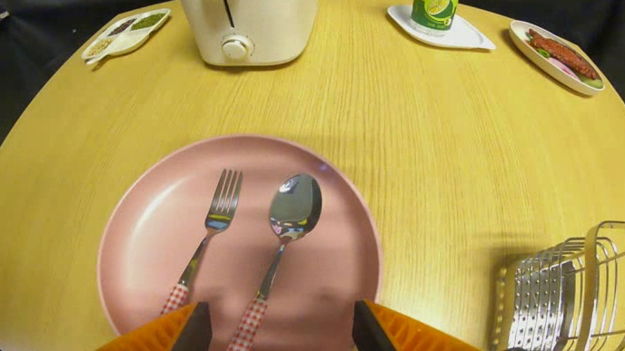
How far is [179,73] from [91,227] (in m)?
0.23

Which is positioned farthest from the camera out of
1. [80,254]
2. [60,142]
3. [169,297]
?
[60,142]

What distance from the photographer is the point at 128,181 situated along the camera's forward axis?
0.786ft

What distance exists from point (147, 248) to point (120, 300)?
5.2 cm

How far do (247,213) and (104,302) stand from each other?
0.441 feet

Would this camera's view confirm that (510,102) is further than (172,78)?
No

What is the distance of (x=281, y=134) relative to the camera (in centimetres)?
26.1

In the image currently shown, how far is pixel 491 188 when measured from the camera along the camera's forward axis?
0.749 ft

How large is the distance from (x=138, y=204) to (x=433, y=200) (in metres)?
0.23

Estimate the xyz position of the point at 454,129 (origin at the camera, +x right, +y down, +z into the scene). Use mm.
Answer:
(139, -53, 265)

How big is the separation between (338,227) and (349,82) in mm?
183

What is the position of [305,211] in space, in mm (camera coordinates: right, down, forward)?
(-5, 30, 213)

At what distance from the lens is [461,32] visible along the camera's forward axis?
357 millimetres

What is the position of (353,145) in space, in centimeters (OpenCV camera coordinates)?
(3.6, -3.0, 25.4)

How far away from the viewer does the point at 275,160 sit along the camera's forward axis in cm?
23.6

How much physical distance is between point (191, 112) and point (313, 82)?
13.3cm

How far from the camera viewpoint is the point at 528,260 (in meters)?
0.17

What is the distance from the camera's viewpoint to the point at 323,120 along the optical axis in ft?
0.89

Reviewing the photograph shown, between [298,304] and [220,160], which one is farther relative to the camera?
[220,160]

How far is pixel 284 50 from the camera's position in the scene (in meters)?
0.30

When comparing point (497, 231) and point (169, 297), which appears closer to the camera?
point (169, 297)

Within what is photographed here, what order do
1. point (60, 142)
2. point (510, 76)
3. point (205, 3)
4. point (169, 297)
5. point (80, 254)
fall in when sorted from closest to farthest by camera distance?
point (169, 297) < point (80, 254) < point (205, 3) < point (60, 142) < point (510, 76)

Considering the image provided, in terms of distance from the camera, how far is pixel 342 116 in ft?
0.90
